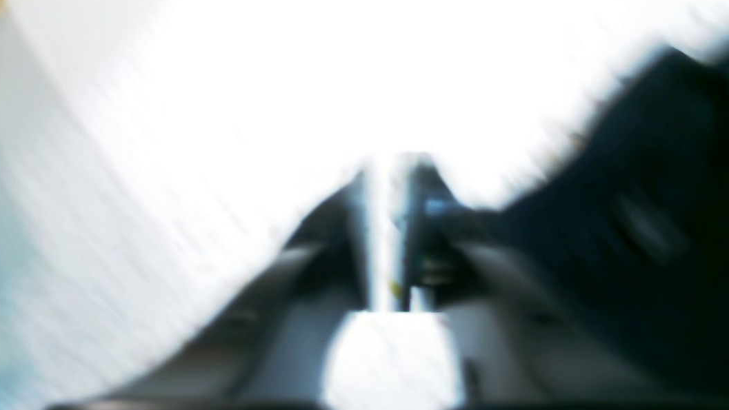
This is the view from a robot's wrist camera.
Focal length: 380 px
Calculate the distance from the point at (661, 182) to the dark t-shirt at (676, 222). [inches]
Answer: roughly 0.9 inches
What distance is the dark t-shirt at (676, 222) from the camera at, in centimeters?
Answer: About 19.7 centimeters from the camera.
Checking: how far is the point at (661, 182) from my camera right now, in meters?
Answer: Depth: 0.201 meters.
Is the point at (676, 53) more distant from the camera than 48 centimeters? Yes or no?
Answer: no
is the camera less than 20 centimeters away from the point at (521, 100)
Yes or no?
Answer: no
